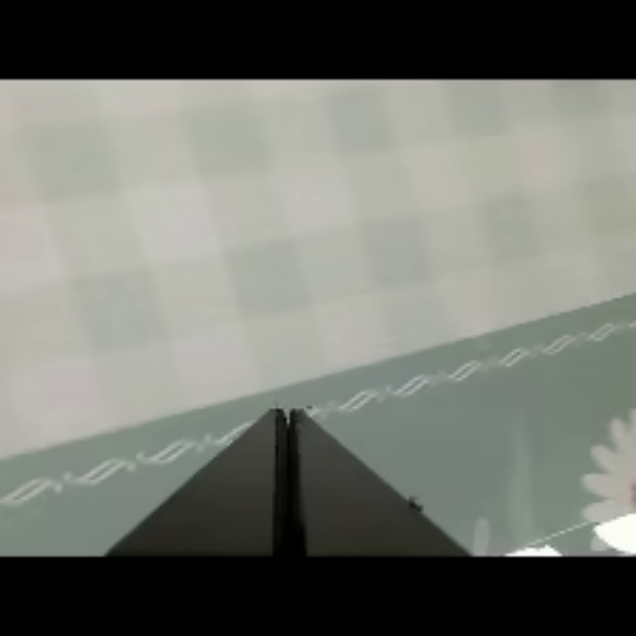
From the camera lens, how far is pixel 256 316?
356 millimetres

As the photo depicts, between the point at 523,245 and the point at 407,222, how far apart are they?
8.0 cm

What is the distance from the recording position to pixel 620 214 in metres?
0.438

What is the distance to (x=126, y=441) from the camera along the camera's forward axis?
33.1 centimetres

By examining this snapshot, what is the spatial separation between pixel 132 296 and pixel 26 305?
4.8cm

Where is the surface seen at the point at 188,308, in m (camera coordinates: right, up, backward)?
(-0.054, 0.011, -0.344)

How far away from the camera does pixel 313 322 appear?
1.203 ft

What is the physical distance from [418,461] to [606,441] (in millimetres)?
134

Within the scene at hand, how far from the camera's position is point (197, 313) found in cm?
34.5

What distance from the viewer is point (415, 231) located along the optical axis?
1.276 ft

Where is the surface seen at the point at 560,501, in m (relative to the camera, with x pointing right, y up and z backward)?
(0.161, -0.105, -0.415)

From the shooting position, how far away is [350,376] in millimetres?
373

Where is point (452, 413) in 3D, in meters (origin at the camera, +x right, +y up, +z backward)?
(0.090, -0.049, -0.393)

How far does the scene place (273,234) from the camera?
1.182 ft

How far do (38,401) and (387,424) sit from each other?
182 millimetres

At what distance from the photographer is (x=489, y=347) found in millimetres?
405

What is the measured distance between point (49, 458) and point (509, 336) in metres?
0.266

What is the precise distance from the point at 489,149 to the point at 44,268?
0.260 meters
